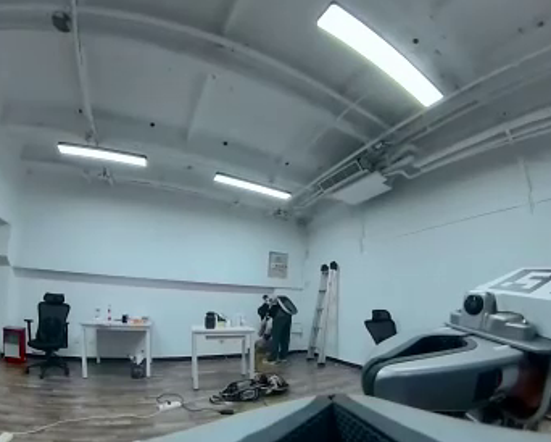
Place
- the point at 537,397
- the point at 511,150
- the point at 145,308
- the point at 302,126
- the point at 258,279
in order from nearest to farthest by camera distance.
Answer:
the point at 537,397 < the point at 511,150 < the point at 302,126 < the point at 145,308 < the point at 258,279

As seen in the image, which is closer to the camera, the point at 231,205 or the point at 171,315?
the point at 171,315

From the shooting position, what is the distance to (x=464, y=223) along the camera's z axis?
239.3 cm

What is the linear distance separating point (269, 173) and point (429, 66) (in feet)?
9.44

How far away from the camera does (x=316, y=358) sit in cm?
416.3

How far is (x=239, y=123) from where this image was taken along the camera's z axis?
3470 millimetres

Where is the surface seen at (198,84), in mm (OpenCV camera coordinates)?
(-943, -1646, 2889)

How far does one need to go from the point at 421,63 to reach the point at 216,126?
106.69 inches

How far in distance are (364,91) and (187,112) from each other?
2267mm

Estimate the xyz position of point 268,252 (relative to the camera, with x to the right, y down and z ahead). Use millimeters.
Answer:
(-166, 674, 5303)

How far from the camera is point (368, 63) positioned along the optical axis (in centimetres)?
237.6

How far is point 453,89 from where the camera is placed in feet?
7.87

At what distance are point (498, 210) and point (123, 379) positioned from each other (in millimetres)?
5243

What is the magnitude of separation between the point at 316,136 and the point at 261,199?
6.575 feet

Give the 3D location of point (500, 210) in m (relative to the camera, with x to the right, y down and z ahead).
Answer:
(2.438, -0.258, 2.026)

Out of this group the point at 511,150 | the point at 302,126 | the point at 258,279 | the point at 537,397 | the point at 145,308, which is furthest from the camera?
the point at 258,279

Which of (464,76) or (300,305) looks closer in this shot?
(464,76)

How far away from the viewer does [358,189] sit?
11.882 ft

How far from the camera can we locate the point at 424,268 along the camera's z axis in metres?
2.76

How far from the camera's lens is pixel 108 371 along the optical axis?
3.00 metres

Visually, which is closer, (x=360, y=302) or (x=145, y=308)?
(x=360, y=302)

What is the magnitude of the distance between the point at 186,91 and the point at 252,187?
5.242ft

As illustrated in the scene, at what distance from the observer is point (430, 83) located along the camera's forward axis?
5.519ft
